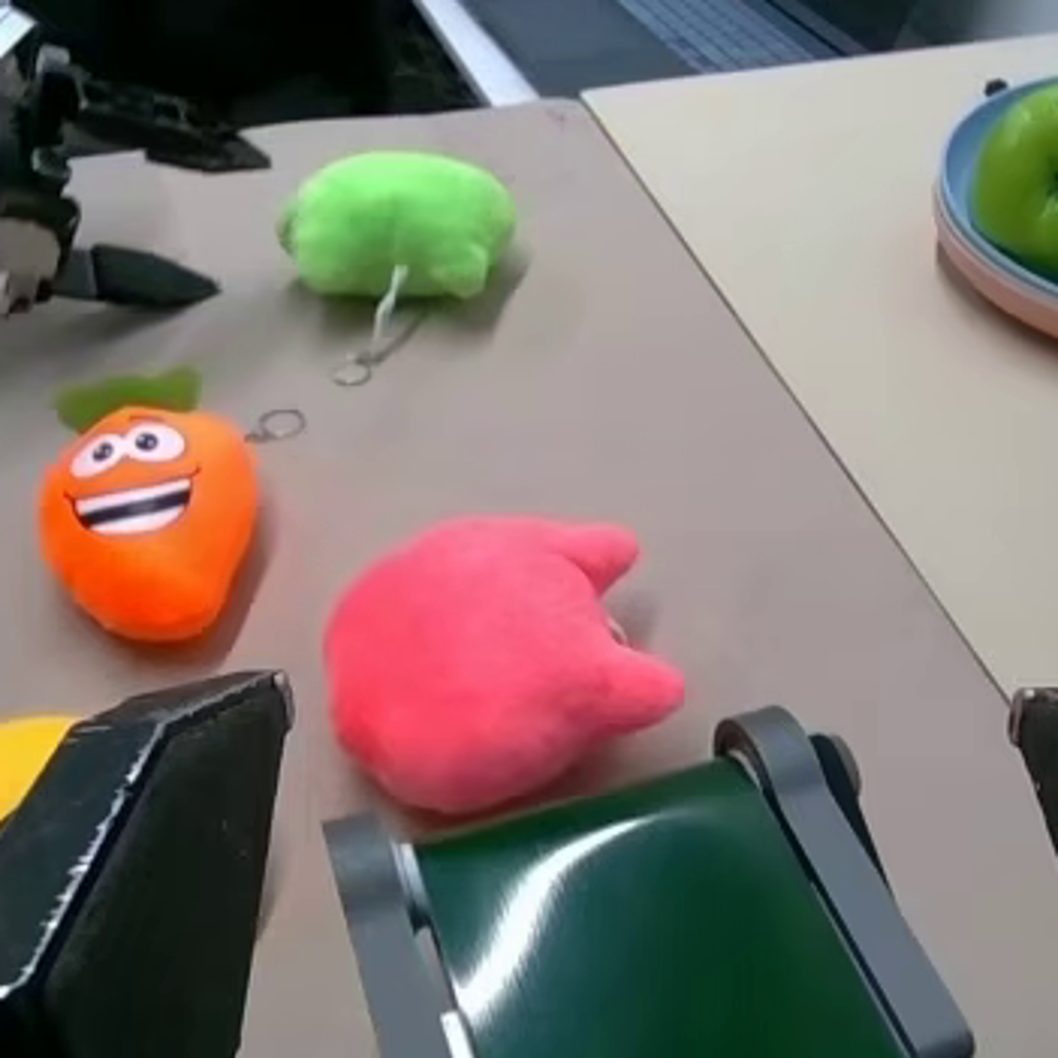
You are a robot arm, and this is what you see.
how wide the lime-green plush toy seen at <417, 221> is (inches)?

Just about 2.2 in.

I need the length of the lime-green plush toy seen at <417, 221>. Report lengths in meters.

About 0.096 m.

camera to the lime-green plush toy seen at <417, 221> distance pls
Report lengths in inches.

About 18.7 in from the camera.

